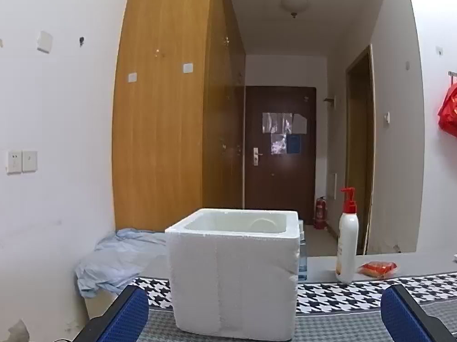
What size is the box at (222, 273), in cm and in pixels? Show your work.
True size ≈ 17.2 cm
Edges: (169, 272), (297, 276)
Size in pixels = sqrt((297 - 169)^2 + (276 - 272)^2) = 128 px
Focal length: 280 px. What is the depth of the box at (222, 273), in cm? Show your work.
Distance = focal length * true size / size in pixels = 280 * 17.2 / 128 = 37.6 cm
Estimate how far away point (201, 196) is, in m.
1.58
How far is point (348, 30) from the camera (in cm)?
261.0
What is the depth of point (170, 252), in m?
0.36
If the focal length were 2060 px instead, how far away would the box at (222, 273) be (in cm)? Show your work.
Distance = focal length * true size / size in pixels = 2060 * 17.2 / 128 = 276.8 cm
